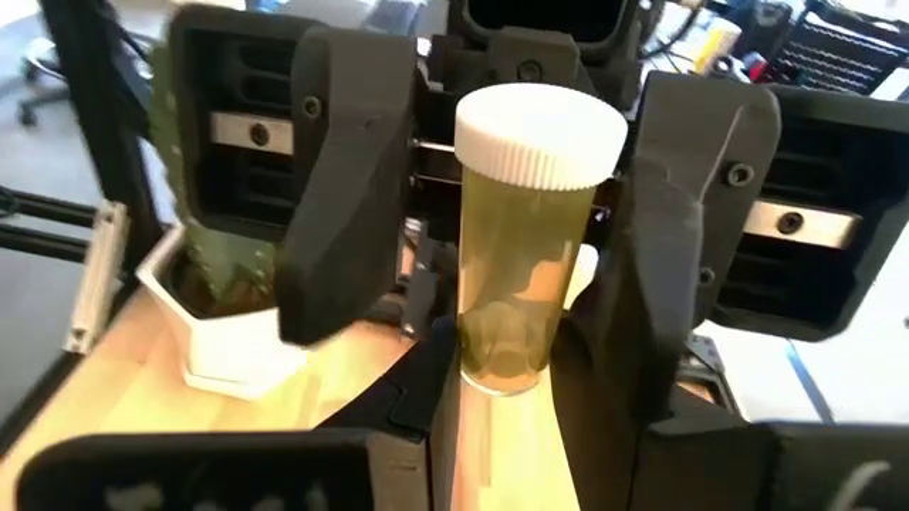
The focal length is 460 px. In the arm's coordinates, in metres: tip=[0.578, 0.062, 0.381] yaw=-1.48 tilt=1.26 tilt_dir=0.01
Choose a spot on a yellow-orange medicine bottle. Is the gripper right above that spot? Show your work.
Yellow-orange medicine bottle: pixel (526, 256)
Spot straight below the gripper: (507, 334)
Error right in the image ≈ -0.007 m, after correcting for the viewing angle (in raw pixels, the point is right of the landing spot)
Error up in the image ≈ -0.011 m, after correcting for the viewing angle (in raw pixels, the point is above the landing spot)
Image right, in the arm's axes = (cos(yaw), sin(yaw)) = (cos(-1.48), sin(-1.48)) = (0.091, -0.996)
Image up, in the arm's axes = (-sin(yaw), cos(yaw)) = (0.996, 0.091)
Move = error right × image right + error up × image up = -0.007 × (0.091, -0.996) + (-0.011) × (0.996, 0.091) = (-0.012, 0.006) m
New position = tip + move = (0.578, 0.062) + (-0.012, 0.006) = (0.566, 0.068) m
Length of the move = √((-0.012)² + 0.006²) = 0.013 m
Lined up (within 0.02 m)? 0.013 < 0.02, so yes
